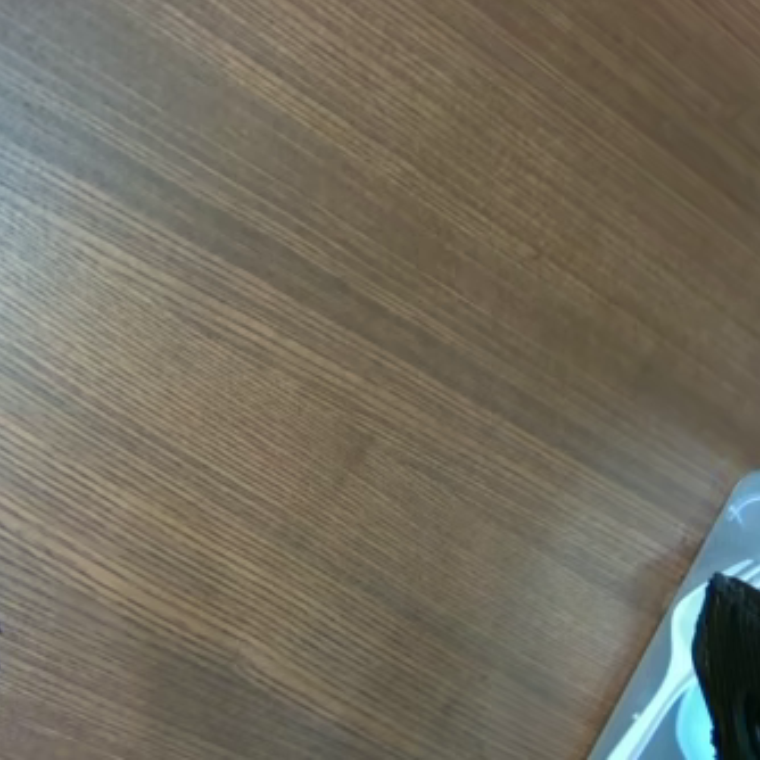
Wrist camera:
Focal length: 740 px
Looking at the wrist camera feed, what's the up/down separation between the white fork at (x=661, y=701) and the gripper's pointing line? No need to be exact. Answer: Down by 20 cm.
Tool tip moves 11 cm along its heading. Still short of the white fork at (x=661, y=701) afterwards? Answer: Yep.
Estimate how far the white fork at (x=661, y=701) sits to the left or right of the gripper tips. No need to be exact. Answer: Right by 13 cm.
